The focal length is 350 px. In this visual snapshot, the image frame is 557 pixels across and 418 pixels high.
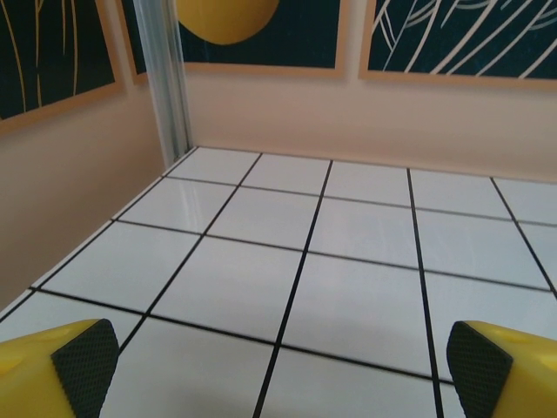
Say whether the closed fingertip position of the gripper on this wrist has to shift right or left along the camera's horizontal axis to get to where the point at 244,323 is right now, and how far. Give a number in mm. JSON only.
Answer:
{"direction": "left", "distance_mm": 25}

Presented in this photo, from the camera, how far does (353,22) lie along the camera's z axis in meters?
0.407

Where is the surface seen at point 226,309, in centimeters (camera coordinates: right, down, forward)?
(-3.7, 7.4, 25.7)

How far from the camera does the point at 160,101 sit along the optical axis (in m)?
0.476

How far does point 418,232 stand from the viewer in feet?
1.105

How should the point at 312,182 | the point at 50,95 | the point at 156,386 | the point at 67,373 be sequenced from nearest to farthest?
1. the point at 67,373
2. the point at 156,386
3. the point at 50,95
4. the point at 312,182

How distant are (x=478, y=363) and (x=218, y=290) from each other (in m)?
0.216

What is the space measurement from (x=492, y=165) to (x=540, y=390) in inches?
17.81

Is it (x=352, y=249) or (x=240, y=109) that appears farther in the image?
(x=240, y=109)

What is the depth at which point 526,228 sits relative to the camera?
0.339 m

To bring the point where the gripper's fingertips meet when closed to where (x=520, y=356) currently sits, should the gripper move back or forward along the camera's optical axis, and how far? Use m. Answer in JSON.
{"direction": "back", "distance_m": 0.024}

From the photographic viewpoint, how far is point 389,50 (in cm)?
41.4

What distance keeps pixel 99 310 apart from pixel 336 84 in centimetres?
37.2

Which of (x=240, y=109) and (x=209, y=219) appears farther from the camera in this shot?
(x=240, y=109)

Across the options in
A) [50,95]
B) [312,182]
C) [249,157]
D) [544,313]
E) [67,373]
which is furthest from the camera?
[249,157]

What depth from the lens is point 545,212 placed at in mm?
363

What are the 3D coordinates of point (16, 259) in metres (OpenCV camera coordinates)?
(-0.236, 0.044, 0.310)

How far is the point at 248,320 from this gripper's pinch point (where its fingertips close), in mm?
163

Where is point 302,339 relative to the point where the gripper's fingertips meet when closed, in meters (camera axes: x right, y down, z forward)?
(0.016, 0.053, 0.141)

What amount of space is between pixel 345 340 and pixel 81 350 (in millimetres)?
187

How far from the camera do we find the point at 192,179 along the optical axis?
431 mm

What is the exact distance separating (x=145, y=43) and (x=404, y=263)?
0.404 metres

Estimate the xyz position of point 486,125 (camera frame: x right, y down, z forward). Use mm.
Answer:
(261, -106, 426)

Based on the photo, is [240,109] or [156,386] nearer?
[156,386]

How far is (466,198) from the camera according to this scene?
0.388 metres

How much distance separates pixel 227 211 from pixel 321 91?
0.213m

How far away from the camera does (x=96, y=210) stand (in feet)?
1.314
